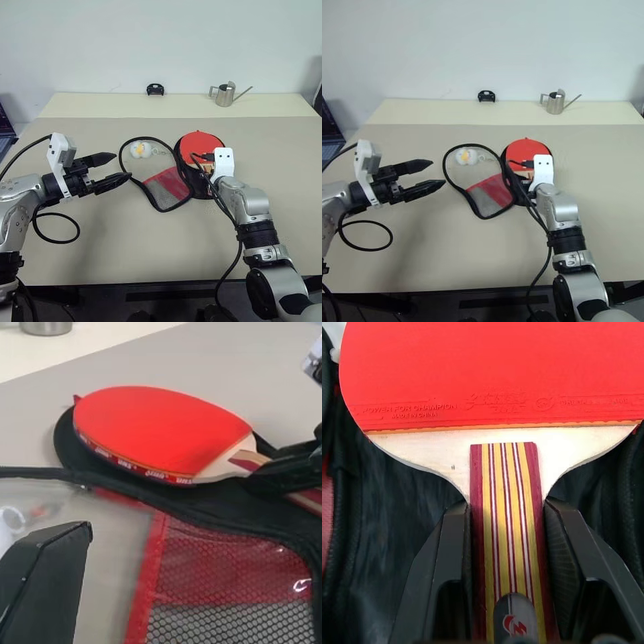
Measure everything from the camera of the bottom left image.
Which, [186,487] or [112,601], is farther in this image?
[186,487]

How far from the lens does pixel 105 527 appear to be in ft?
1.050

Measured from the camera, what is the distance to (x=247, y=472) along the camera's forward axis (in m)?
0.347

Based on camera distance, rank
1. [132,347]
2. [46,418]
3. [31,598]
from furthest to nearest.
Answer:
[132,347]
[46,418]
[31,598]

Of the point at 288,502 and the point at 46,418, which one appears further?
the point at 46,418

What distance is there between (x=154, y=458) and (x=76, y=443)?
0.080m

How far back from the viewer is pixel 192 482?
0.341 meters

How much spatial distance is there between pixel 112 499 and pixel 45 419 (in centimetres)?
14.6

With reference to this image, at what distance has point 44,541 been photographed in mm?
81

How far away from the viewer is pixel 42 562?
0.248ft

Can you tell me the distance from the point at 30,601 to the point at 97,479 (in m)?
0.276

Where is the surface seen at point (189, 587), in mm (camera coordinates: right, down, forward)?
(18, 67, 273)

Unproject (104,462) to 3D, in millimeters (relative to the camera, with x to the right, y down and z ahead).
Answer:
(-46, -16, 368)

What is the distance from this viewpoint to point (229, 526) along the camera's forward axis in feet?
1.022

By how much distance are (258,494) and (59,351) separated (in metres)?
0.385

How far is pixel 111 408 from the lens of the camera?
409 mm

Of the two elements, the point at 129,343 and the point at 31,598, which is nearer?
the point at 31,598

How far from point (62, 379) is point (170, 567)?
0.324 m

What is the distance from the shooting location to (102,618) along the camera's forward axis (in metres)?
0.259

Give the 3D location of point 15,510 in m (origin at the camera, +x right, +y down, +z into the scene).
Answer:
(-0.106, 0.020, 0.329)

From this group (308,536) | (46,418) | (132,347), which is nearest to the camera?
(308,536)

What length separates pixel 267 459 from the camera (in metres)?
0.354
